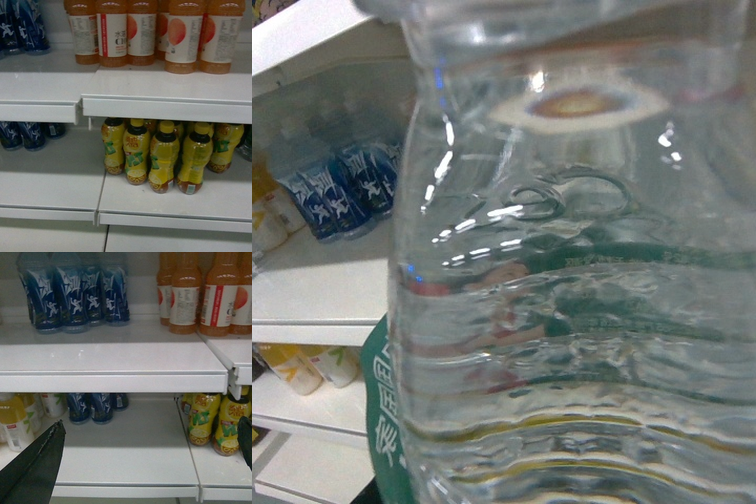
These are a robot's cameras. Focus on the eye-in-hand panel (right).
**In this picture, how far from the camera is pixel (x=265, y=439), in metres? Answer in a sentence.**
In this image, the depth of pixel (x=265, y=439) is roughly 1.293 metres.

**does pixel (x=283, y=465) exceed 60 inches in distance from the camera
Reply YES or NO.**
NO

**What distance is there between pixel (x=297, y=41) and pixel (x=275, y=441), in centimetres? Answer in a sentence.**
A straight line from pixel (x=297, y=41) to pixel (x=275, y=441) would be 132.8 centimetres long.

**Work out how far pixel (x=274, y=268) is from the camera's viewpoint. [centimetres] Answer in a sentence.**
The distance between the lens and pixel (x=274, y=268) is 82.6 centimetres.

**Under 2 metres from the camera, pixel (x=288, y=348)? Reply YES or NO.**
YES

